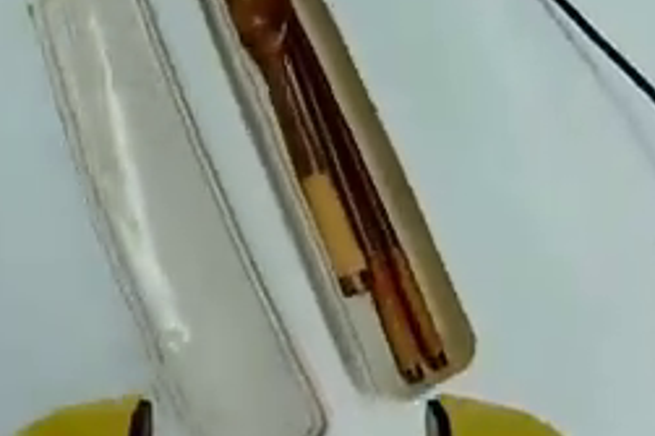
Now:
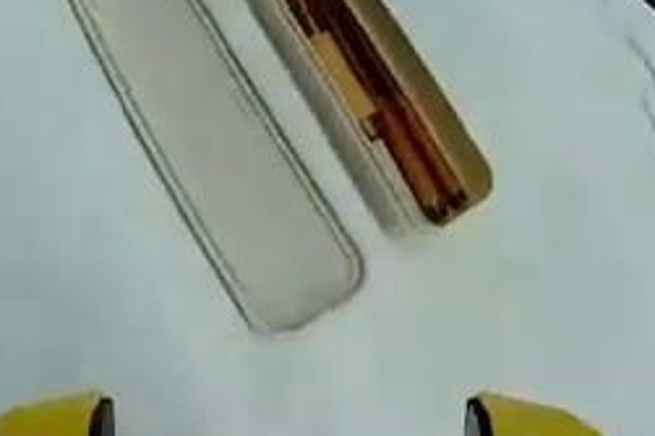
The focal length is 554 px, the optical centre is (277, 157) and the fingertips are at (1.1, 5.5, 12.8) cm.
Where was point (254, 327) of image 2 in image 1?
out of view
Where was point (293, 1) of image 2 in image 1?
[292, 133]
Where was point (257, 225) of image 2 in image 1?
[223, 371]
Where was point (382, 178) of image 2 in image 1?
[355, 342]
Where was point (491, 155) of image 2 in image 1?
[476, 324]
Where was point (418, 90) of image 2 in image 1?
[415, 244]
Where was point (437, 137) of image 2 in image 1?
[426, 294]
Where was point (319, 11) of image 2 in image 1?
[322, 145]
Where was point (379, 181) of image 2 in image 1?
[352, 344]
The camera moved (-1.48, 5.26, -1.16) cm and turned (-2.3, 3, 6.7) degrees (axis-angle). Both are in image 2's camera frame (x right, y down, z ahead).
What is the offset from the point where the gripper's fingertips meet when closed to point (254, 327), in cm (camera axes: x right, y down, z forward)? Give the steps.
In image 1: out of view, so can't triangulate
Depth by eye: about 20.7 cm
Right of the camera: about -0.9 cm
Down from the camera: about 6.6 cm
From the fingertips = (right, down, depth) - fingertips = (-0.9, 6.6, 20.7) - (1.1, 5.5, 12.8) = (-2.0, 1.1, 7.9) cm
Between the fingers? no
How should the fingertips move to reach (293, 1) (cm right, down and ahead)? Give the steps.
In image 1: (292, 133)
Lens distortion: small
Without the rotation = (292, 133) rotated by (2.3, -3, -6.7) degrees = (259, 111)
Disparity in y = 111 - 1 = 110 px
Pixels from centre = 111 - 157 = -46 px
Depth = (focal length * move down - pixels from centre * move ahead) / disparity = (554 * 5.26 - (-46) * (-1.16)) / 110 = (2914.04 - 53.36) / 110 = 2860.68 / 110 = 26.0 cm
Right of the camera: about 0.8 cm
Down from the camera: about -7.5 cm
From the fingertips = (right, down, depth) - fingertips = (0.8, -7.5, 26.0) - (1.1, 5.5, 12.8) = (-0.3, -13.0, 13.2) cm
Between the fingers? no
